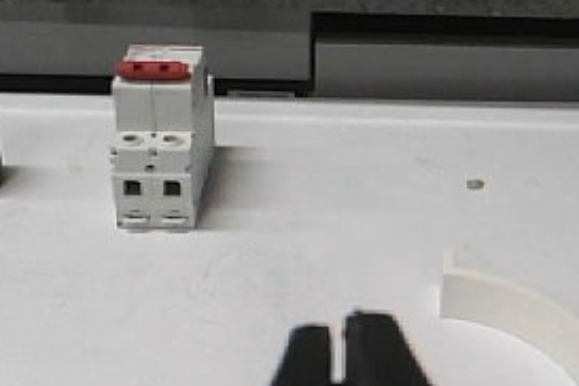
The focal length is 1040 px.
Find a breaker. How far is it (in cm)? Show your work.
Pixel: (160, 88)
Edge pixels: (162, 45), (162, 227)
Size in pixels = 227 - 45 = 182 px
True size ≈ 8.3 cm
Depth = focal length * true size / size in pixels = 1040 * 8.3 / 182 = 47.4 cm
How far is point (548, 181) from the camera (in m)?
0.513
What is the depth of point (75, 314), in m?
0.418
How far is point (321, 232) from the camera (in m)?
0.472
